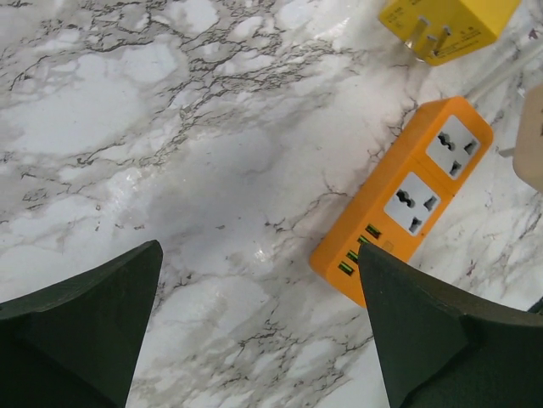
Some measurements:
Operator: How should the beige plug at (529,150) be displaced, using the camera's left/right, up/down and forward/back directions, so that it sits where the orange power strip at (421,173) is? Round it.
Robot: Left by 0.02 metres, down by 0.00 metres, forward by 0.07 metres
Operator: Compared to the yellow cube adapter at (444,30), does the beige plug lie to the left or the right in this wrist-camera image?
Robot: Right
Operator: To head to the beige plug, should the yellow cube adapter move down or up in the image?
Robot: Down
